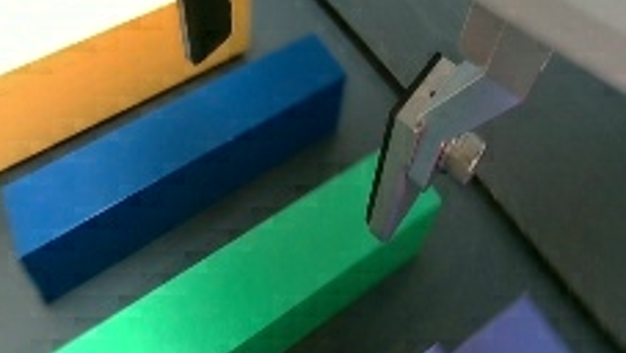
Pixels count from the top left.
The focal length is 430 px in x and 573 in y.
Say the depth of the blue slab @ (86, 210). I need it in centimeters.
21.6 cm, roughly.
